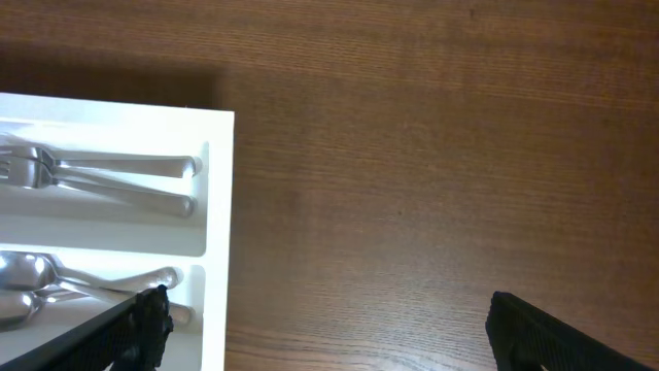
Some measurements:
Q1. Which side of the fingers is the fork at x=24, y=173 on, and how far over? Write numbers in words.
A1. Left twenty-eight centimetres.

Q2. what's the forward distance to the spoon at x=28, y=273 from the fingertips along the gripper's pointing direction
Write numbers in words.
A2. Seventeen centimetres.

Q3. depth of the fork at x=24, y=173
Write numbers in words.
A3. Thirty centimetres.

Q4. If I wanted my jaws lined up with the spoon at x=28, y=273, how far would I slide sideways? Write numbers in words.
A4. Left twenty-seven centimetres.

